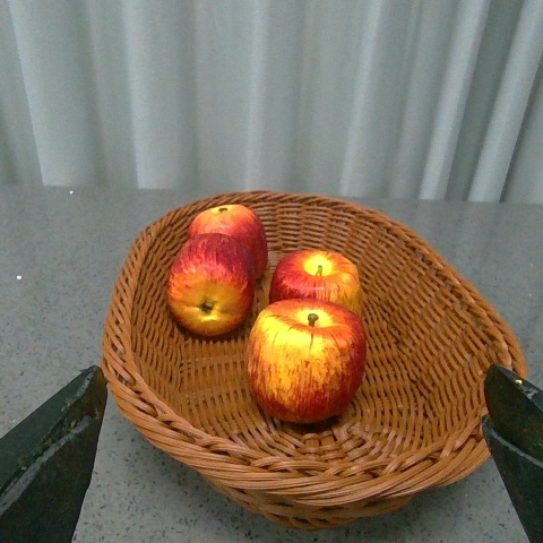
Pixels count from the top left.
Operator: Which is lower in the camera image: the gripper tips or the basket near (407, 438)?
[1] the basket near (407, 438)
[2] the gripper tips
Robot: 1
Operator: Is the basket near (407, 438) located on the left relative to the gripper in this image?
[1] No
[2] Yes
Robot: 1
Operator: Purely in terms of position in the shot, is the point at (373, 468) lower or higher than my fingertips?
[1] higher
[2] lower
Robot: 2
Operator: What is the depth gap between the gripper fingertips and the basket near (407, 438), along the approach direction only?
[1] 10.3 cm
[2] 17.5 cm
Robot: 1
